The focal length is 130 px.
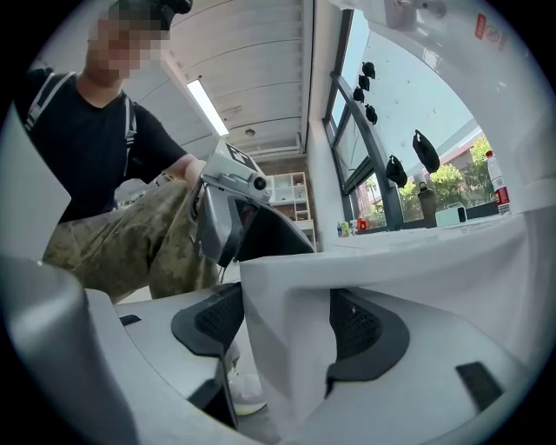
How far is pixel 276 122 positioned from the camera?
2.459 meters

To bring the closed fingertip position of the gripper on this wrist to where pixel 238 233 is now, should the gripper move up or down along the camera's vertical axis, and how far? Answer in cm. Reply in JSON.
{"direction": "up", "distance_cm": 4.7}

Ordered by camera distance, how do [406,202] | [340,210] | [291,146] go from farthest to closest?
[291,146]
[340,210]
[406,202]

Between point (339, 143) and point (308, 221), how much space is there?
1476mm

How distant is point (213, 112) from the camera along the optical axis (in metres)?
1.702

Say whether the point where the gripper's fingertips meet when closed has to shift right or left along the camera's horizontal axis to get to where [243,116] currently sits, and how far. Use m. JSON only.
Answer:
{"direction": "left", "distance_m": 0.828}

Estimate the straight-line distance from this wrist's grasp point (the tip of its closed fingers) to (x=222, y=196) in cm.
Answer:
9.2

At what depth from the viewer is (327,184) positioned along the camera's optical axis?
6.362ft

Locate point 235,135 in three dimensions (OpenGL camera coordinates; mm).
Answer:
(-1142, 2061, -2644)

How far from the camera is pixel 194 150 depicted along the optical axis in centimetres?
280.8

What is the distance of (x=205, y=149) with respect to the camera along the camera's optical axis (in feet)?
9.379

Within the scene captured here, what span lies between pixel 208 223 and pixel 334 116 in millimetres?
2608

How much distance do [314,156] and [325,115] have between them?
33.78 inches

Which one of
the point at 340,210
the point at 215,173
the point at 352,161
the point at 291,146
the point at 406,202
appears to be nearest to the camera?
the point at 215,173

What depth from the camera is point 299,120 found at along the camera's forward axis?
95.40 inches

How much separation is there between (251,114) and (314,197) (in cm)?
220.2

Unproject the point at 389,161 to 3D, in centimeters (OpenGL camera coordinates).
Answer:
(84.9, 49.9, -83.6)

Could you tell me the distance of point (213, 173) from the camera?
14.1cm

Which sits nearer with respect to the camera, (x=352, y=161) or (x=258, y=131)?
(x=352, y=161)

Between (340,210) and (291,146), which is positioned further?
(291,146)

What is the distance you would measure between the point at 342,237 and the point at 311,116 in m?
2.259

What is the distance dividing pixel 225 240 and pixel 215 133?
309.0 centimetres

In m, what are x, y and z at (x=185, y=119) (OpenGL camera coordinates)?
(-2.043, 2.136, -1.901)

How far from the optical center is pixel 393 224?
0.850 meters

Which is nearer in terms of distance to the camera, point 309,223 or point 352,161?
point 352,161

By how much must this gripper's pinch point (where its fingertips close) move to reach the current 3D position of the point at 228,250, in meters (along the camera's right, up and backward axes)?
(-0.025, 0.037, 0.036)

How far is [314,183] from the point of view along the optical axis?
8.534 feet
